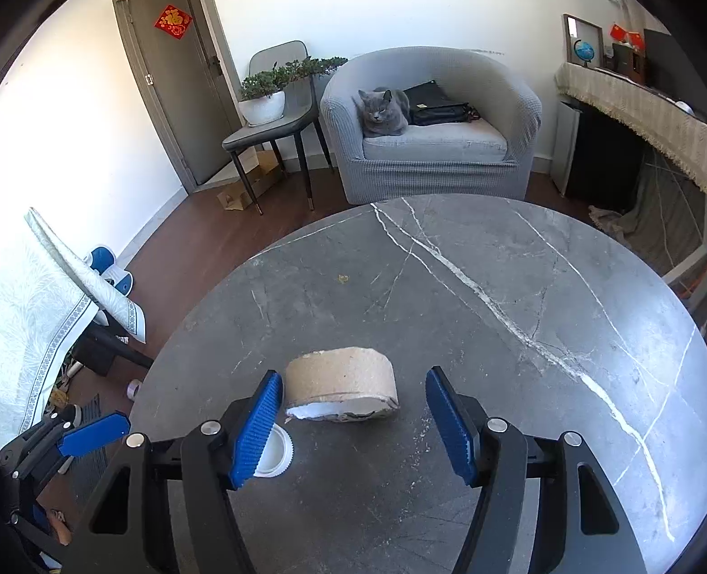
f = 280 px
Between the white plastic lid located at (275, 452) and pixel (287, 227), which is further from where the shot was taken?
pixel (287, 227)
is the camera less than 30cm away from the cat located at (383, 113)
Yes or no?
No
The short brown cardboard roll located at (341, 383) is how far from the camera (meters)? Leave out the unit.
0.094
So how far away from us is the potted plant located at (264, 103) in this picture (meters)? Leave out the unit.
0.973
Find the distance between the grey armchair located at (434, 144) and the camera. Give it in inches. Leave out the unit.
29.7
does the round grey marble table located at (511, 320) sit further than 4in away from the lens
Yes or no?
Yes
